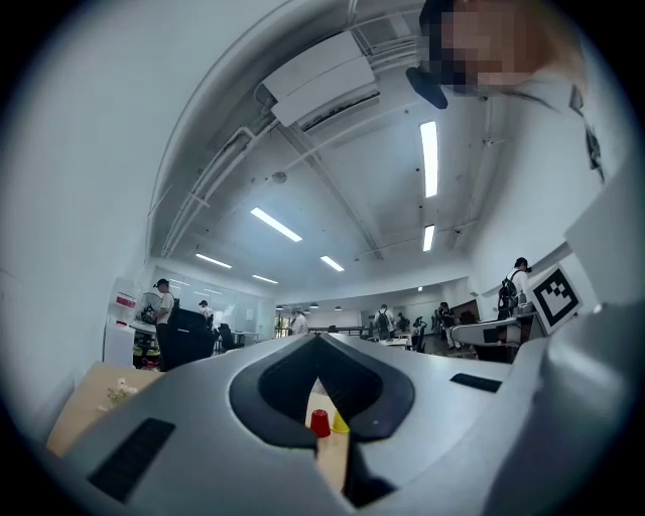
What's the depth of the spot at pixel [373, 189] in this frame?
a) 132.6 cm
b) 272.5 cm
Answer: b
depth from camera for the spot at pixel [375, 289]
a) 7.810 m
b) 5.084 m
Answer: b
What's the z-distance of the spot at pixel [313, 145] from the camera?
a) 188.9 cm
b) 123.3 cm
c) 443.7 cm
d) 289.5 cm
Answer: a
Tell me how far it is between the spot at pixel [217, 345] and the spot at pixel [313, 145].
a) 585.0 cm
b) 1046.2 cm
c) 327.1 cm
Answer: a
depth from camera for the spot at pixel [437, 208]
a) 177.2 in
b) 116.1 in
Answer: b
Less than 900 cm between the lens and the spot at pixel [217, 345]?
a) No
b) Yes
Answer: b
